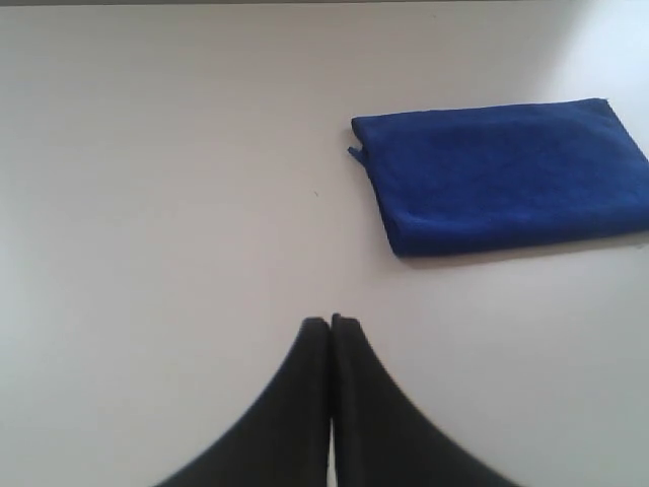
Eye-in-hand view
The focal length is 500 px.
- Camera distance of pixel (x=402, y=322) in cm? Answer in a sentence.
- The image puts pixel (x=402, y=322) at a depth of 37.3 cm.
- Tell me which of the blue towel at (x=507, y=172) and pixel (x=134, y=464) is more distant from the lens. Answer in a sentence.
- For the blue towel at (x=507, y=172) versus pixel (x=134, y=464), the deeper object is the blue towel at (x=507, y=172).
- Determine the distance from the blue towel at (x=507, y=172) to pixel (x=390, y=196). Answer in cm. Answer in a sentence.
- The blue towel at (x=507, y=172) and pixel (x=390, y=196) sit about 12.0 cm from each other.
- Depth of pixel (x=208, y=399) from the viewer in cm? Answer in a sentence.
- Pixel (x=208, y=399) appears at a camera distance of 32.3 cm.
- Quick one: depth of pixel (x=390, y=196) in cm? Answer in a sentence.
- Relative to the camera, pixel (x=390, y=196) sits at a depth of 44.2 cm.
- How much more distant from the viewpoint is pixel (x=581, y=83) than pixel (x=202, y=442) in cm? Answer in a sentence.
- The depth of pixel (x=581, y=83) minus the depth of pixel (x=202, y=442) comes out to 30.6 cm.
